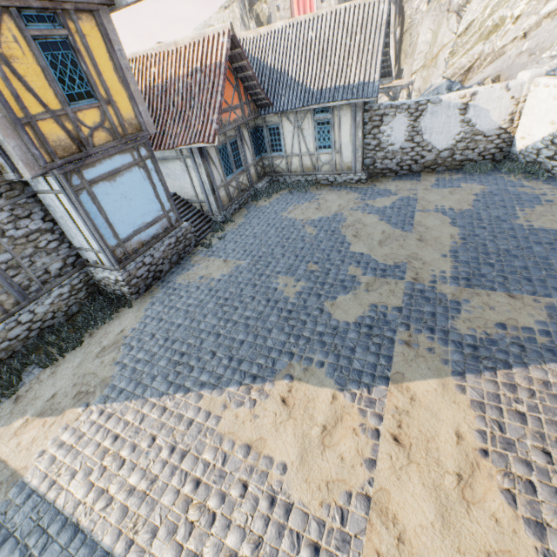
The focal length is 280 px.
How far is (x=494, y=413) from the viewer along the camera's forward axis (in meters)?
4.55

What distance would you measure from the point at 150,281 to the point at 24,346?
3.62 metres

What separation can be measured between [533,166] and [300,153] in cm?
945

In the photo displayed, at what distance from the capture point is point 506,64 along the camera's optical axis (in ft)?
51.7

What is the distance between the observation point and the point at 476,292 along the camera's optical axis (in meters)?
6.64

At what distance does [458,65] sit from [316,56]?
14900mm

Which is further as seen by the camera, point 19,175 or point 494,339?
point 19,175

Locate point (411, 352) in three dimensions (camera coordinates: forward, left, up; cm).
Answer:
(570, -272, -150)

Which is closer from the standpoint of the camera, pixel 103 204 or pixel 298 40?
pixel 103 204

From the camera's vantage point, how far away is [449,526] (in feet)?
11.9

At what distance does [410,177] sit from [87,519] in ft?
48.4

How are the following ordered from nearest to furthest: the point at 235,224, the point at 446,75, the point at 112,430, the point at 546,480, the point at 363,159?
the point at 546,480 < the point at 112,430 < the point at 235,224 < the point at 363,159 < the point at 446,75

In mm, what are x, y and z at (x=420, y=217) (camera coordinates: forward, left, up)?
(9789, -5002, 2157)

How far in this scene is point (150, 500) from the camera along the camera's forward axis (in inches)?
174

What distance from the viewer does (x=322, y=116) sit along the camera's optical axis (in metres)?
12.2

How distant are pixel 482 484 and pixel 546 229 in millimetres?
7738

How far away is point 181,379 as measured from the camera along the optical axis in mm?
6145

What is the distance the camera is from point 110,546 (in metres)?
4.05

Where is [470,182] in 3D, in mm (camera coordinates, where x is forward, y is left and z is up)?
(11250, -7752, 3885)

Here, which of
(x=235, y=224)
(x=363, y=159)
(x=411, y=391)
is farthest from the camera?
(x=363, y=159)

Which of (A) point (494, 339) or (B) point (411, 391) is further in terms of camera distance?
(A) point (494, 339)

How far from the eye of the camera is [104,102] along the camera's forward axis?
24.4 feet

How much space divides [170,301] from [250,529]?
19.9 feet
